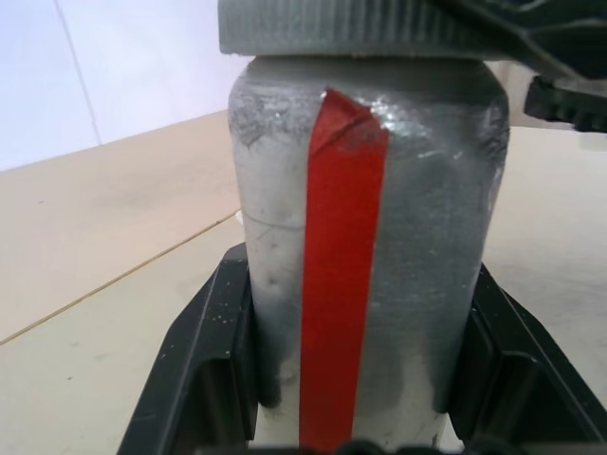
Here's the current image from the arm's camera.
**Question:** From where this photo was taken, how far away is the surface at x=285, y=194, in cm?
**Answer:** about 5.7 cm

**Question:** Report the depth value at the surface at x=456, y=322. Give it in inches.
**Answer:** about 2.4 in

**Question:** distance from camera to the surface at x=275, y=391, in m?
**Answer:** about 0.071 m

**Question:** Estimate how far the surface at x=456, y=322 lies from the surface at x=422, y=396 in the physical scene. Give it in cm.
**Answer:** about 1.6 cm

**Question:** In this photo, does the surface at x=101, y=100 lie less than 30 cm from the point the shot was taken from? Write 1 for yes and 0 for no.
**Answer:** 0

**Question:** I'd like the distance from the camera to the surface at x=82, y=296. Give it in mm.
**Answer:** about 253 mm

